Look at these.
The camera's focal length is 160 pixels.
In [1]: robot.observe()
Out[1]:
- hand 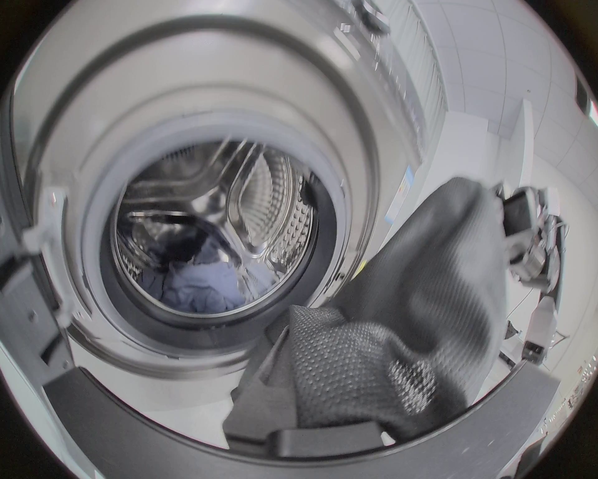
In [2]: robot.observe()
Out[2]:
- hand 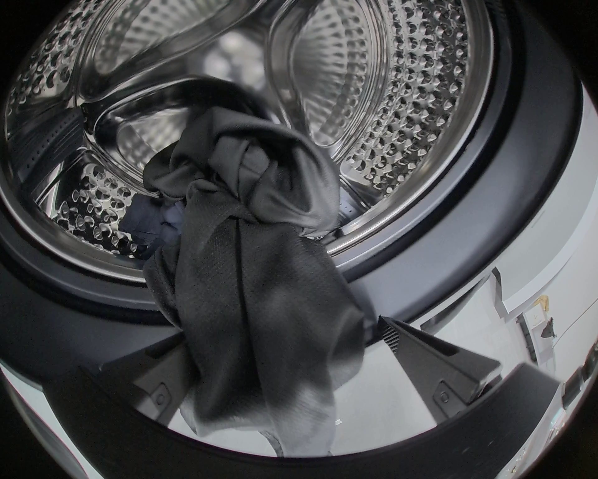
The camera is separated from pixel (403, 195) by 122 mm.
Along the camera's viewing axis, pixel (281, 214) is 121 mm out.
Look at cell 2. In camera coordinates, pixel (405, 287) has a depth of 103 mm.
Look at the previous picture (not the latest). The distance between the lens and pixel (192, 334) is 216 mm.
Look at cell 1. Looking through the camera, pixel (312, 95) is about 114 mm away.
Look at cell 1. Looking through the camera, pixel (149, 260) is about 358 mm away.
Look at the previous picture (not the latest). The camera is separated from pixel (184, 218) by 354 mm.
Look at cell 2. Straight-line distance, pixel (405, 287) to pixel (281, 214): 108 mm.
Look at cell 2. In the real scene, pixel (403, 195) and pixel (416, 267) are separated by 62 mm, point to point.
